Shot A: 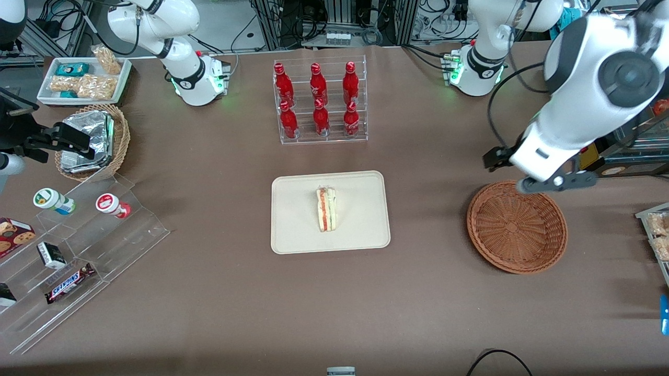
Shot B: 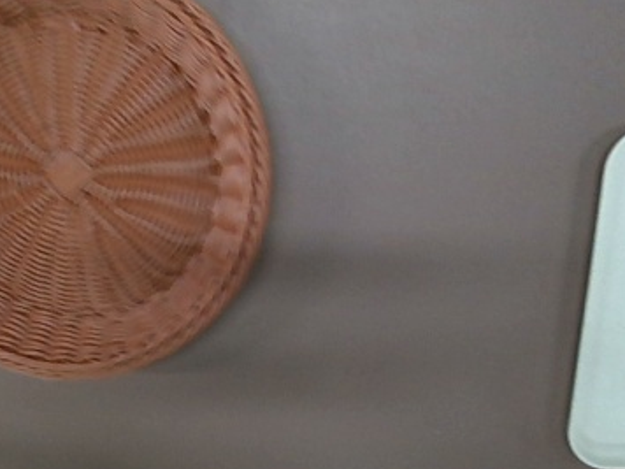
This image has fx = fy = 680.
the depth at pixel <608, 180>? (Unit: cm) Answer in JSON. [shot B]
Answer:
{"value_cm": 51.3}
